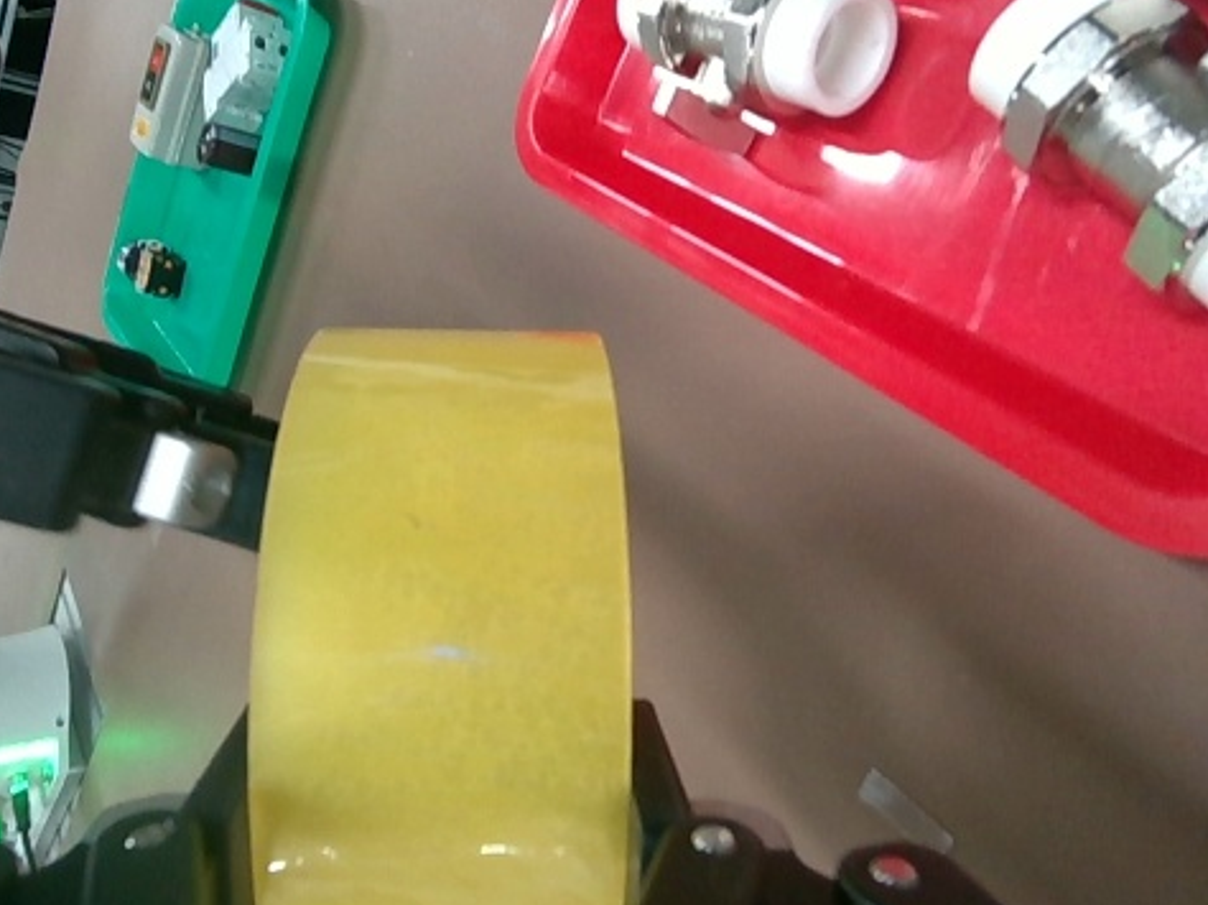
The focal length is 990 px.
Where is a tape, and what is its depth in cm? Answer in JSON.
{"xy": [439, 597], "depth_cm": 12.8}
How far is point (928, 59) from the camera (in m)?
0.319
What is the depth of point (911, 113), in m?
0.322
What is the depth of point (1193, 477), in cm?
23.5
